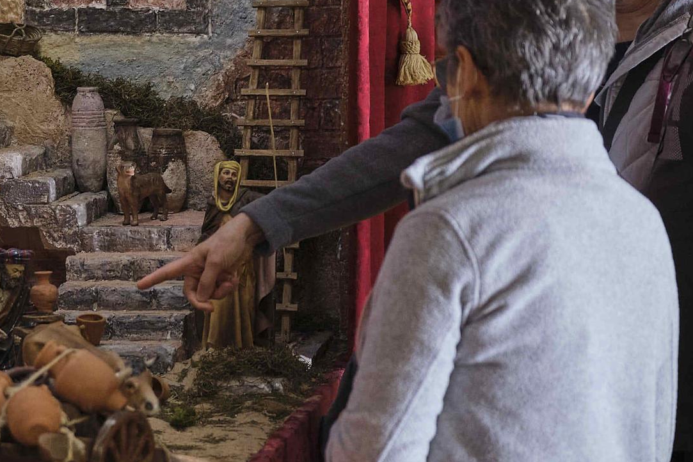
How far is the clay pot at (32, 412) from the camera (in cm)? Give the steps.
Opposite edges: (35, 385), (35, 446)
Physical size ≈ 12.3 cm
Apparent size = 446 − 385 = 61 px
Focal length ≈ 1180 px
Depth = focal length × physical size / apparent size = 1180 × 12.3 / 61 = 237.9 cm
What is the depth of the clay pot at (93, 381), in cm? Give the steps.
Opposite edges: (54, 365), (122, 408)
Physical size ≈ 16.9 cm
Apparent size = √((122 − 54)² + (408 − 365)²) = 80 px
Depth = focal length × physical size / apparent size = 1180 × 16.9 / 80 = 249.3 cm
